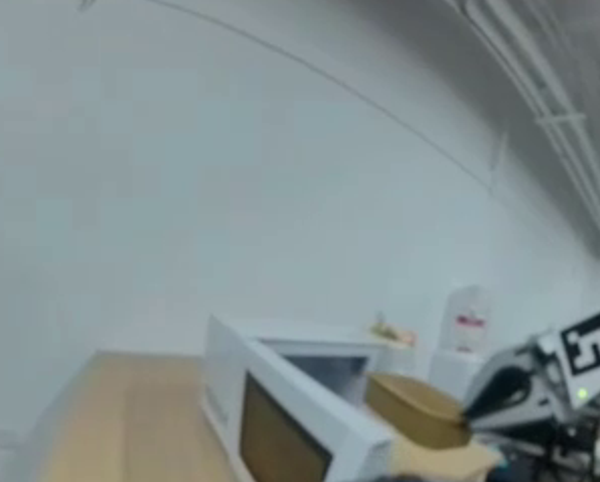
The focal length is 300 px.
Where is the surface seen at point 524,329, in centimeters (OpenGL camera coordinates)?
(223.6, -80.7, -240.4)

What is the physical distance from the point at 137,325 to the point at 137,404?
507 millimetres

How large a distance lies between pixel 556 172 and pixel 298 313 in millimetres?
3423

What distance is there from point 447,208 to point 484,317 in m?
0.78

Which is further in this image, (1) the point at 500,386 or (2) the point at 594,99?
(2) the point at 594,99

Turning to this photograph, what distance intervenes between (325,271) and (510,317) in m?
2.00

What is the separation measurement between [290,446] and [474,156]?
2340 millimetres

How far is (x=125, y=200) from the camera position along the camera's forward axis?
1.16 meters

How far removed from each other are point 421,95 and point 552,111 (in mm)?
1129

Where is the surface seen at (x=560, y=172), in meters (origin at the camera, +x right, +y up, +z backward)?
(2.962, 1.027, -2.834)

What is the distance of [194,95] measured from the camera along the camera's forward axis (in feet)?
4.19

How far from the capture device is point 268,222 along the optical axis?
4.555ft

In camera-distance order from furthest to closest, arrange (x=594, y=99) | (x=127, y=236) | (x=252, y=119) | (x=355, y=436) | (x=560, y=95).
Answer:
(x=594, y=99)
(x=560, y=95)
(x=252, y=119)
(x=127, y=236)
(x=355, y=436)

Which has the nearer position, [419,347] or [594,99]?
[419,347]

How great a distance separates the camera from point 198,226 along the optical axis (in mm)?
1264

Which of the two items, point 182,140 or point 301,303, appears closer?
point 182,140

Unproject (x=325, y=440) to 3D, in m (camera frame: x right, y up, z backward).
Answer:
(0.014, -0.179, -0.239)

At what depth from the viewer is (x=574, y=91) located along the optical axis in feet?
6.93

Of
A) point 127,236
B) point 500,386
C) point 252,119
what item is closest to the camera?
point 500,386

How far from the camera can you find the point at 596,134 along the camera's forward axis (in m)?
2.43

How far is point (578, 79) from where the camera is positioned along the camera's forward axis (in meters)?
2.07

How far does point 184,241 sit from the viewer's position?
48.76 inches

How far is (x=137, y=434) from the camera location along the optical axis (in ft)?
1.78
